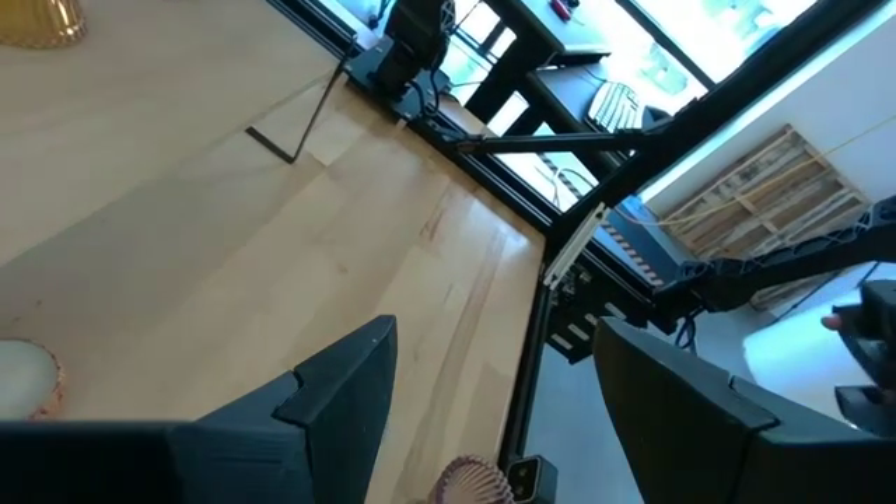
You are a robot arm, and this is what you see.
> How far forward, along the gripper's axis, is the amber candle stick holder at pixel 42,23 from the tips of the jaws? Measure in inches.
7.7 inches from the fingertips.
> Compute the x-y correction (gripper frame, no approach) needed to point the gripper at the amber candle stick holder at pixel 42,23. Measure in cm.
Move the gripper 25.1 centimetres to the left and 9.4 centimetres up.
